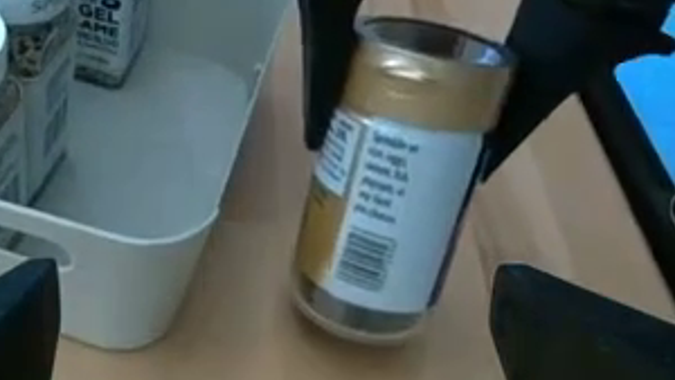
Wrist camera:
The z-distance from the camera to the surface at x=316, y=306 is 10.5 inches.
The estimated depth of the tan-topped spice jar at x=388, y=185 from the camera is 9.6 inches.
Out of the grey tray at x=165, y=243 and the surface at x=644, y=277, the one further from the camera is the surface at x=644, y=277.
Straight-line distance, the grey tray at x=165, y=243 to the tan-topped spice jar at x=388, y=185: 3.0 inches.
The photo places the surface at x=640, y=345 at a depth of 3.3 inches.
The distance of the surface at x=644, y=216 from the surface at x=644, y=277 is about 1.6 inches.
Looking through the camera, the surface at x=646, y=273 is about 15.0 inches away.
